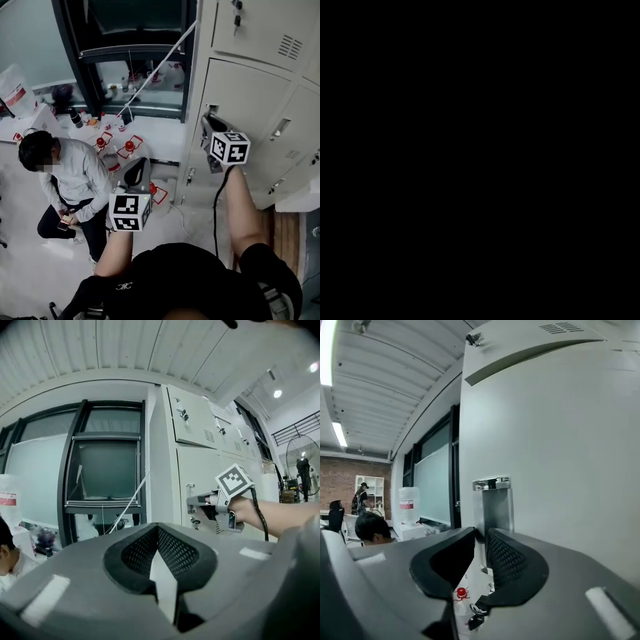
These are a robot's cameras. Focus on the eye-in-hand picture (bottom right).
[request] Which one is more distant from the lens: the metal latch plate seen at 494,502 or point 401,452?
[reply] Point 401,452 is the farther one.
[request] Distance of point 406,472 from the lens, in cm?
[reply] I'd estimate 274.1 centimetres.
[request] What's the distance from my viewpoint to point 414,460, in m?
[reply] Estimated at 2.420 metres.
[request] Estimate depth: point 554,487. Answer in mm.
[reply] Somewhere near 76 millimetres.
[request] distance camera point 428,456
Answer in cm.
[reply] Roughly 200.2 centimetres.
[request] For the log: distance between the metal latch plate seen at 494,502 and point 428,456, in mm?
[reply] approx 2235 millimetres
